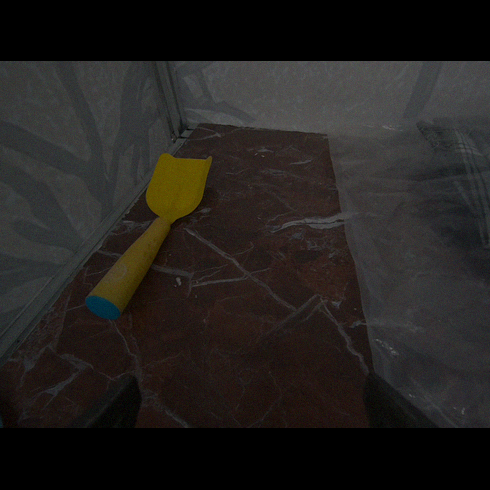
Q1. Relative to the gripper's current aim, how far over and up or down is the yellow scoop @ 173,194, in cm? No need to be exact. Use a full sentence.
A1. Before approaching the yellow scoop @ 173,194, the arm must first move 9 cm left and 3 cm up.

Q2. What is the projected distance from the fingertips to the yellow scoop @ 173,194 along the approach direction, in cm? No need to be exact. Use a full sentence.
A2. The forward offset of the yellow scoop @ 173,194 from the gripper's fingertips along the gripper's pointing direction is 19 cm.

